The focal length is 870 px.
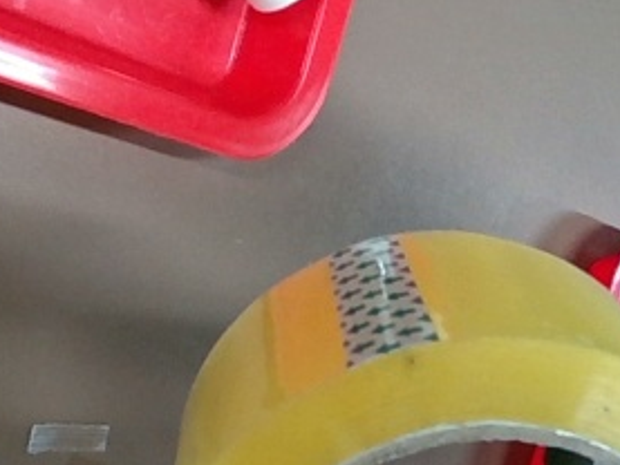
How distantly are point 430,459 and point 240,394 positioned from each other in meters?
0.326

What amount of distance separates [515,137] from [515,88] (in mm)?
25

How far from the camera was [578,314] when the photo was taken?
0.474 ft

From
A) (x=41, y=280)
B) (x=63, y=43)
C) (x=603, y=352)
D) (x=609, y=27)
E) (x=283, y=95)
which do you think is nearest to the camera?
(x=603, y=352)

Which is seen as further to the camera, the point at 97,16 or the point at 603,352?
the point at 97,16

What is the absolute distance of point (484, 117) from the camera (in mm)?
428

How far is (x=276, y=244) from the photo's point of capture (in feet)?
1.172

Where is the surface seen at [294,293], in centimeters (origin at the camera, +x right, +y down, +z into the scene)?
(-0.3, 1.2, 16.6)

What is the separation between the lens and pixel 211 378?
0.166 meters

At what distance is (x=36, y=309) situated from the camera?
0.960 ft

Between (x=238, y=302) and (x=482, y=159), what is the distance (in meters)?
0.154

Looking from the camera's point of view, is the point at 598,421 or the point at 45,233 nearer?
the point at 598,421

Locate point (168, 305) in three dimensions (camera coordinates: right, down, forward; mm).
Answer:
(-54, 28, 328)

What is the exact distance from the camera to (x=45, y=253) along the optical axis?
0.291 m

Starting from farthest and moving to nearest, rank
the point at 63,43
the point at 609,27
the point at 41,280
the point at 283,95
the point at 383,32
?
1. the point at 609,27
2. the point at 383,32
3. the point at 283,95
4. the point at 41,280
5. the point at 63,43

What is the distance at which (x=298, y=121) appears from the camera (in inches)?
12.59

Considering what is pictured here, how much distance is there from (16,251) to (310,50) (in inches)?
4.94

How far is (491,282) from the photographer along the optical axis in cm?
15.0

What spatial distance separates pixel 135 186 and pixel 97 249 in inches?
1.04

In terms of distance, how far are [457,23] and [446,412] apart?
30.1 centimetres

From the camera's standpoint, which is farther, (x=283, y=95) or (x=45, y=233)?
(x=283, y=95)

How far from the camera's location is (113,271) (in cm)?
30.9

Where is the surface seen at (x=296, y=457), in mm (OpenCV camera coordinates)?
(-2, 35, 134)
